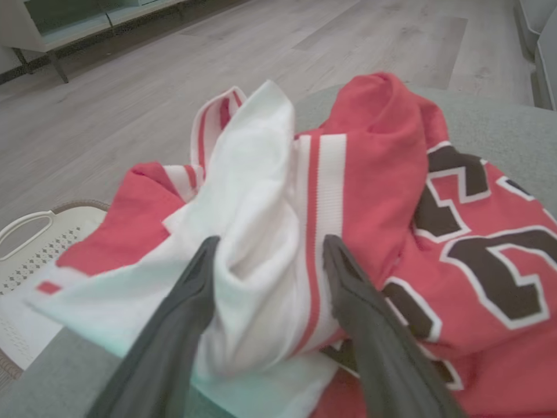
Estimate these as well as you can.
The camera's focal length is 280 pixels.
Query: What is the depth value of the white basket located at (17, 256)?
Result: The depth at the white basket located at (17, 256) is 17.9in.
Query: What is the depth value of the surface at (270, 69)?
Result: The depth at the surface at (270, 69) is 49.5in.
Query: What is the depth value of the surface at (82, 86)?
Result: The depth at the surface at (82, 86) is 48.4in.
